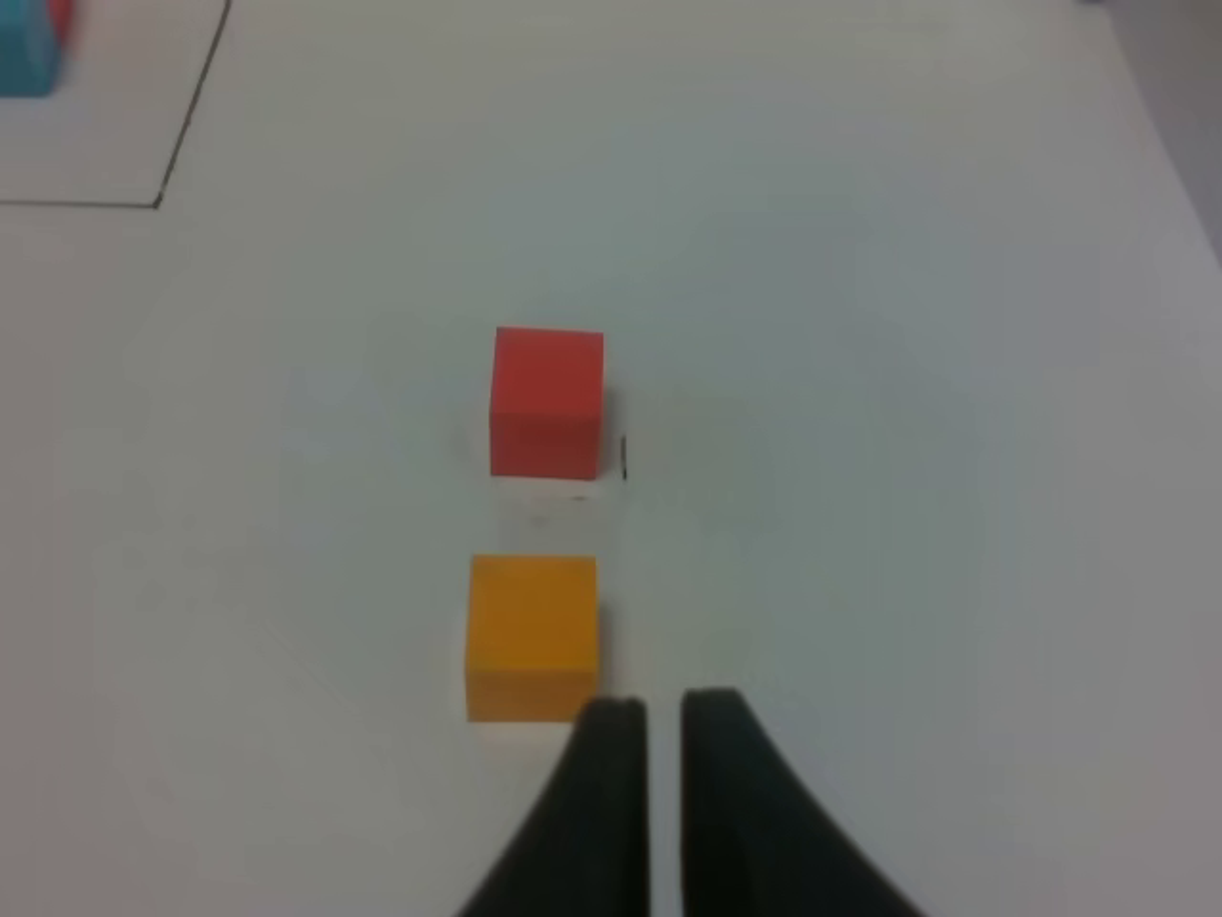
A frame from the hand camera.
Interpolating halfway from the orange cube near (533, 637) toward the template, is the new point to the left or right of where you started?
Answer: left
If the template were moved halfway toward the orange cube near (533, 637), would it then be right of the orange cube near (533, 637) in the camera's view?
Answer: no
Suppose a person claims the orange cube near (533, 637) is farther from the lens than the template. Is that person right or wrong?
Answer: wrong
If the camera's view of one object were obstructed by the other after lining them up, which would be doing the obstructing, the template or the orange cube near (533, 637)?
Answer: the orange cube
